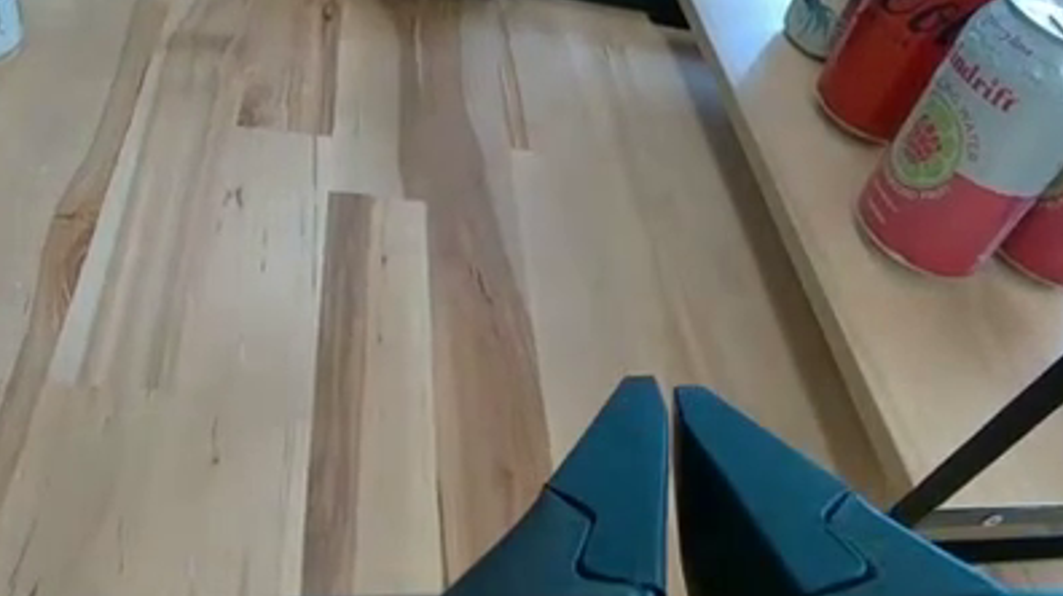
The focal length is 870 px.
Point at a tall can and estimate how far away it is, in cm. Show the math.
Location: (1021, 92)
Edges: (928, 89), (1055, 174)
Span in pixels = sqrt((1055 - 928)**2 + (174 - 89)**2) = 153 px
Physical span ~ 6.2 cm
Depth = focal length * physical span / span in pixels = 870 * 6.2 / 153 = 35.3 cm
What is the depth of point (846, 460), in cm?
37.4
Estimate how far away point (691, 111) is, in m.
0.536
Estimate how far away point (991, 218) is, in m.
0.374
